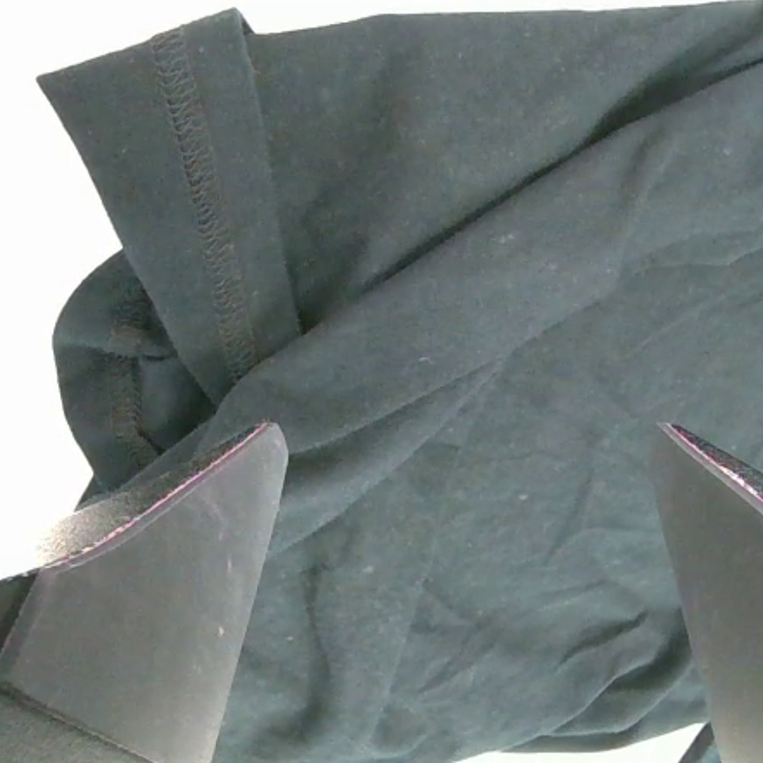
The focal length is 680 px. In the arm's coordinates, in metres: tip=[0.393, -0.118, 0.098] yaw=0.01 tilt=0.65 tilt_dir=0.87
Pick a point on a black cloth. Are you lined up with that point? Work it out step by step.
Black cloth: pixel (503, 280)
Where the gripper would land if it went straight down: (390, 361)
Gap right in the image ~ 0.036 m
Gap up in the image ~ 0.018 m
Image right, in the arm's axes = (cos(yaw), sin(yaw)) = (cos(0.01), sin(0.01)) = (1.000, 0.010)
Image up, in the arm's axes = (-sin(yaw), cos(yaw)) = (-0.010, 1.000)
Move = gap right * image right + gap up * image up = 0.036 * (1.000, 0.010) + 0.018 * (-0.010, 1.000) = (0.036, 0.018) m
Goal = tip + move = (0.393, -0.118) + (0.036, 0.018) = (0.429, -0.100) m
Distance to move = sqrt(0.036**2 + 0.018**2) = 0.040 m
Lined up (within 0.02 m)? 0.040 >= 0.02, so no
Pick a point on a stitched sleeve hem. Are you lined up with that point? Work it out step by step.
Stitched sleeve hem: pixel (201, 194)
Where the gripper would land if it went straight down: (390, 361)
Gap right in the image ~ -0.042 m
Gap up in the image ~ 0.047 m
Image right, in the arm's axes = (cos(yaw), sin(yaw)) = (cos(0.01), sin(0.01)) = (1.000, 0.010)
Image up, in the arm's axes = (-sin(yaw), cos(yaw)) = (-0.010, 1.000)
Move = gap right * image right + gap up * image up = -0.042 * (1.000, 0.010) + 0.047 * (-0.010, 1.000) = (-0.042, 0.047) m
Goal = tip + move = (0.393, -0.118) + (-0.042, 0.047) = (0.351, -0.071) m
Distance to move = sqrt((-0.042)**2 + 0.047**2) = 0.063 m
Lined up (within 0.02 m)? 0.063 >= 0.02, so no
